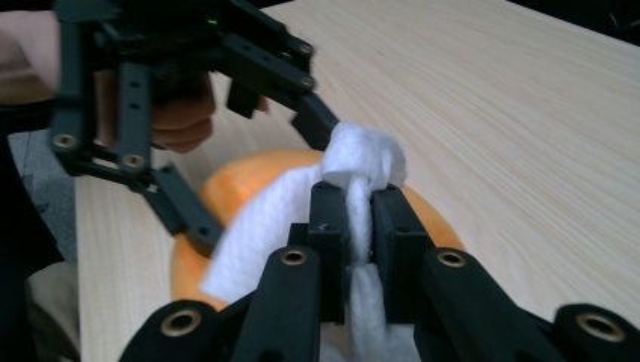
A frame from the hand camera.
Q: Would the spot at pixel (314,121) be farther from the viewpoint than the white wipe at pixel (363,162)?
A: yep
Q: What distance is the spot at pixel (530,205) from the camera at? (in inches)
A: about 9.3 inches
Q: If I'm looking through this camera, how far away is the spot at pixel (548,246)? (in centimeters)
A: about 21.2 centimeters
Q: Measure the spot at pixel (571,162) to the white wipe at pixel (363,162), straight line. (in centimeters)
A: about 25.5 centimeters
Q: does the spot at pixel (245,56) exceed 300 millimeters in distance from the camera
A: nope
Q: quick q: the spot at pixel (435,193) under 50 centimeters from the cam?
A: yep
